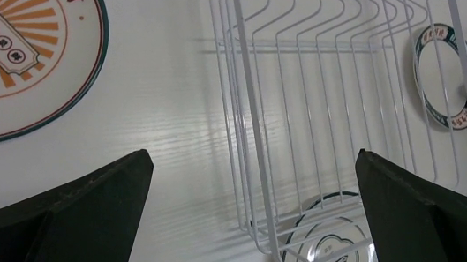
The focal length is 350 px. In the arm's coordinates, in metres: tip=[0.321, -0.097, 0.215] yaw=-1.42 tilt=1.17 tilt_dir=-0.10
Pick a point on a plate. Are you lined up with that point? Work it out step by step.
Plate: at (45, 27)
Spot straight below the gripper: (152, 178)
Error right in the picture ≈ -0.101 m
Error up in the picture ≈ 0.128 m
Picture right, in the arm's axes = (cos(yaw), sin(yaw)) = (cos(-1.42), sin(-1.42)) = (0.150, -0.989)
Picture up, in the arm's axes = (-sin(yaw), cos(yaw)) = (0.989, 0.150)
Move = error right · picture right + error up · picture up = -0.101 · (0.150, -0.989) + 0.128 · (0.989, 0.150) = (0.111, 0.119) m
New position = tip + move = (0.321, -0.097) + (0.111, 0.119) = (0.432, 0.022) m
Length of the move = √(0.111² + 0.119²) = 0.163 m
Lined up (within 0.02 m)? 0.163 ≥ 0.02, so no
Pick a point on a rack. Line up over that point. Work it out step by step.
Rack: at (320, 8)
Spot straight below the gripper: (152, 178)
Error right in the picture ≈ 0.200 m
Error up in the picture ≈ 0.225 m
Picture right, in the arm's axes = (cos(yaw), sin(yaw)) = (cos(-1.42), sin(-1.42)) = (0.150, -0.989)
Picture up, in the arm's axes = (-sin(yaw), cos(yaw)) = (0.989, 0.150)
Move = error right · picture right + error up · picture up = 0.200 · (0.150, -0.989) + 0.225 · (0.989, 0.150) = (0.253, -0.164) m
New position = tip + move = (0.321, -0.097) + (0.253, -0.164) = (0.574, -0.261) m
Length of the move = √(0.253² + (-0.164)²) = 0.302 m
Lined up before moving (within 0.02 m)? 0.302 ≥ 0.02, so no
